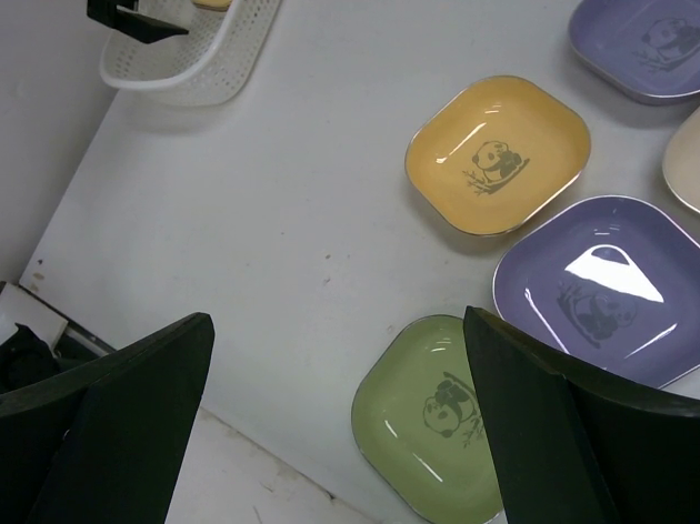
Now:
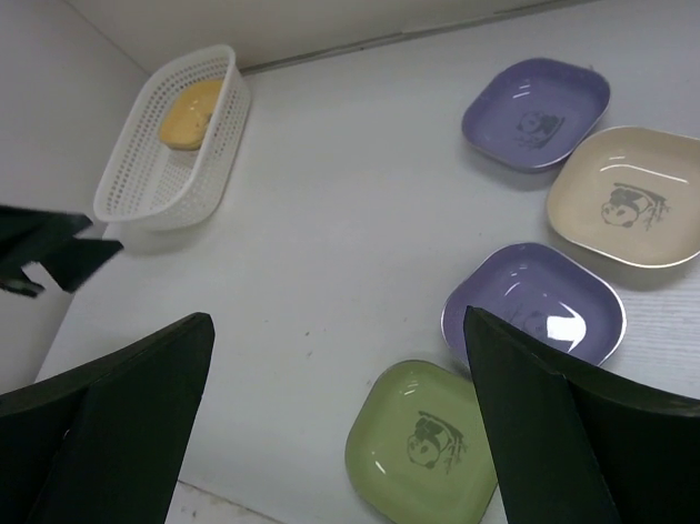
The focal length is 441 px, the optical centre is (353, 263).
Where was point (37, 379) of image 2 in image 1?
[36, 251]
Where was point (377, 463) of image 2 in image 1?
[386, 422]
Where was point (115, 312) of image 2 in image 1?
[119, 193]
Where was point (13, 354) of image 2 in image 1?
[11, 221]
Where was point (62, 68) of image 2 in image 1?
out of view
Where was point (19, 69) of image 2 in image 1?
out of view
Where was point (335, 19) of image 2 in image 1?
out of view
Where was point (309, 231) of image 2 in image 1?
[347, 134]
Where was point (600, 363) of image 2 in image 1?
[689, 367]
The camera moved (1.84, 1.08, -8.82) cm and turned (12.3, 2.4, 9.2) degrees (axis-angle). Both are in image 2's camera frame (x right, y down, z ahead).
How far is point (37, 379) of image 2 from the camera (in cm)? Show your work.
Match in image 1: (36, 251)
Lens distortion: small
Corrected for the turn = (36, 251) rotated by (-12.3, -2.4, -9.2) degrees = (7, 404)
Disparity in x = 7 - 37 = -30 px
Pixels from centre = 7 - 353 = -346 px
Depth = (focal length * move right - pixels from centre * move ahead) / disparity = (441 * 1.84 - (-346) * (-8.82)) / (-30) = (811.44 - 3051.72) / (-30) = -2240.28 / (-30) = 74.7 cm
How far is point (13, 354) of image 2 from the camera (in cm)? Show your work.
Match in image 1: (11, 221)
Lens distortion: small
Corrected for the turn = (11, 221) rotated by (-12.3, -2.4, -9.2) degrees = (-20, 376)
Disparity in x = -20 - 13 = -33 px
Pixels from centre = -20 - 353 = -373 px
Depth = (focal length * move right - pixels from centre * move ahead) / disparity = (441 * 1.84 - (-373) * (-8.82)) / (-33) = (811.44 - 3289.86) / (-33) = -2478.42 / (-33) = 75.1 cm
